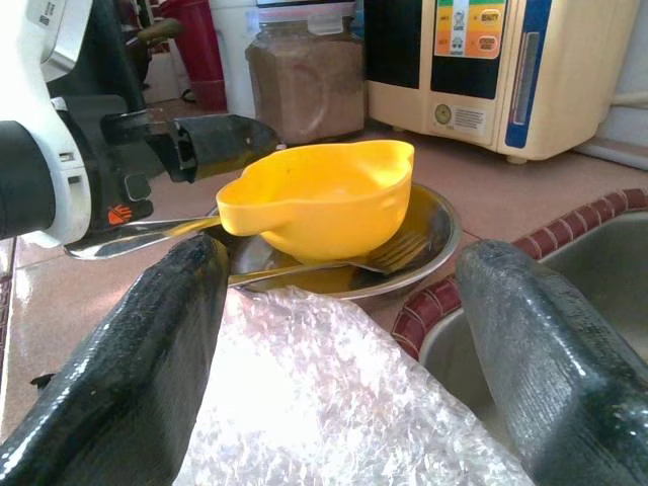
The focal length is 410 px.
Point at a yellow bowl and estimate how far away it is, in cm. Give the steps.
Position in the image: (329, 201)
Endpoints: (219, 209), (409, 196)
Size in the image = √((409 − 219)² + (209 − 196)²) = 190 px
Actual size ≈ 10.8 cm
Distance = focal length × actual size ÷ size in the image = 410 × 10.8 ÷ 190 = 23.3 cm
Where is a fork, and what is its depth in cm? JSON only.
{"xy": [406, 245], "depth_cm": 25.8}
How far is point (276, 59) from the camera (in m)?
0.417
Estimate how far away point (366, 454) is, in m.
0.117
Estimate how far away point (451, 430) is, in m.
0.118
